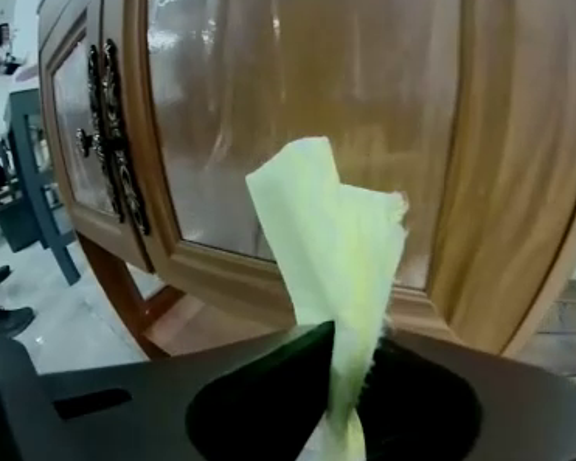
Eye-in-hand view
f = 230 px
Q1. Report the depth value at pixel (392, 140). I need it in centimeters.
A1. 7.6 cm.

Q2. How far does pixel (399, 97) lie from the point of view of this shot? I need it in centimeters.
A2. 6.7 cm.

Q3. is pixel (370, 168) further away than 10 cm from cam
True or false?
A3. False.

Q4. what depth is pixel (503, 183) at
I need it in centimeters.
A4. 5.8 cm.

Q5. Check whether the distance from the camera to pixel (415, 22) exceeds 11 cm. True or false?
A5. False.

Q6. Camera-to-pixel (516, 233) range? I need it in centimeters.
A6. 6.2 cm.

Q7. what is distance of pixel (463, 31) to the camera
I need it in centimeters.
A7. 4.5 cm.

